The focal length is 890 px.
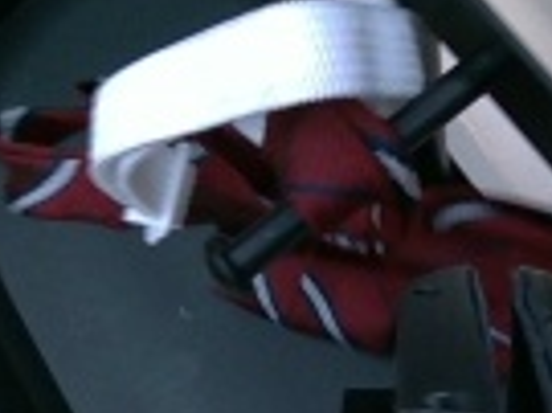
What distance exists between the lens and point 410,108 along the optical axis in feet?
0.351

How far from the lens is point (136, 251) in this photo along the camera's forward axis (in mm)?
303

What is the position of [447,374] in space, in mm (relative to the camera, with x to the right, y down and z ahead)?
(16, 15, 80)

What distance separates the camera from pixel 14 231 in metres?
0.315

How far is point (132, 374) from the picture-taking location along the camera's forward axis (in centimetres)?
29.2

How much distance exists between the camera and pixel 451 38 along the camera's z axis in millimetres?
111

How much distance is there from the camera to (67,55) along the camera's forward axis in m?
0.330

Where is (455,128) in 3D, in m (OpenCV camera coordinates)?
(0.061, -0.026, 0.296)

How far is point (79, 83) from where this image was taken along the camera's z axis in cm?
32.4

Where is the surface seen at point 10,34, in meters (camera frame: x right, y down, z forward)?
(-0.092, -0.060, 0.336)

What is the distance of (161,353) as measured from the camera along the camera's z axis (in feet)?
0.958

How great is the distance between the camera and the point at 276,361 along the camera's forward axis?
0.927ft
